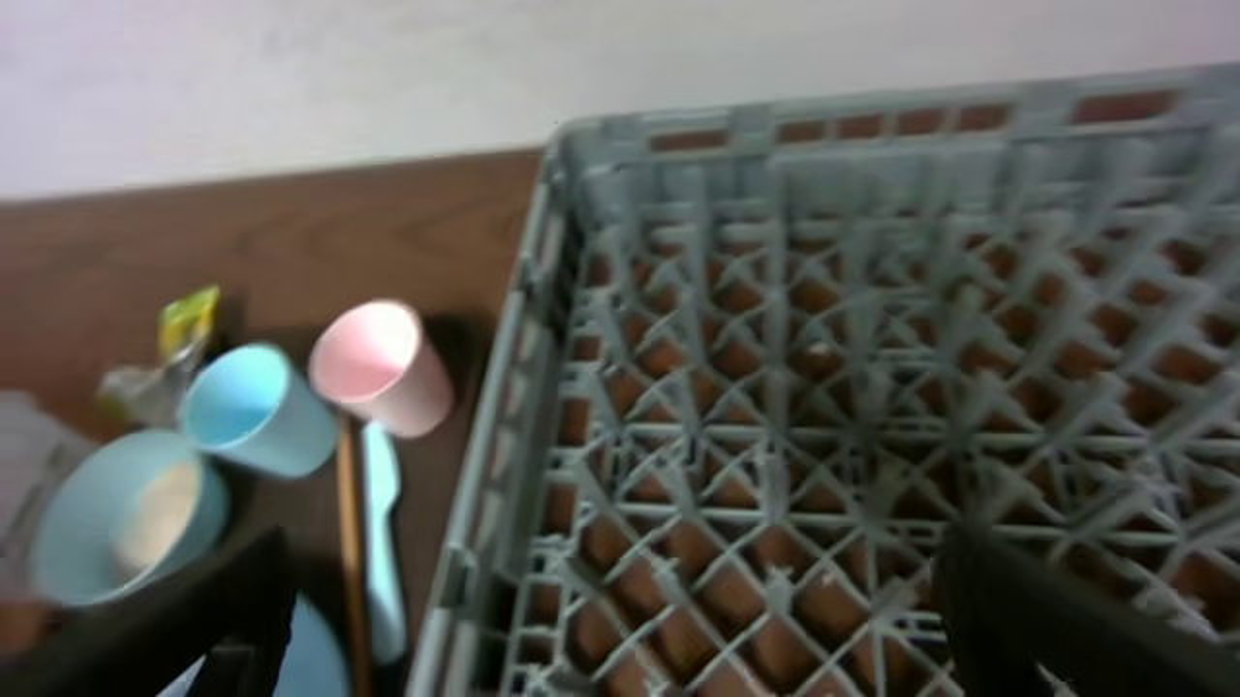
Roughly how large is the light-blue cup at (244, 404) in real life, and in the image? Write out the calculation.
True span ≈ 10.1 cm
Edge pixels: (207, 367), (311, 471)
Apparent span = √((311 − 207)² + (471 − 367)²) = 147 px
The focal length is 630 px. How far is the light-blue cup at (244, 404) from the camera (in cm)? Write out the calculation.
Depth = focal length × true span / apparent span = 630 × 10.1 / 147 = 43.3 cm
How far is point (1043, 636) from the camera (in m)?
0.070
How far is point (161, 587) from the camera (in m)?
0.073
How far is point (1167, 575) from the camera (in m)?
0.319
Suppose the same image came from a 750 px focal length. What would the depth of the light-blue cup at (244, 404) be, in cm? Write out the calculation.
Depth = focal length × true span / apparent span = 750 × 10.1 / 147 = 51.5 cm
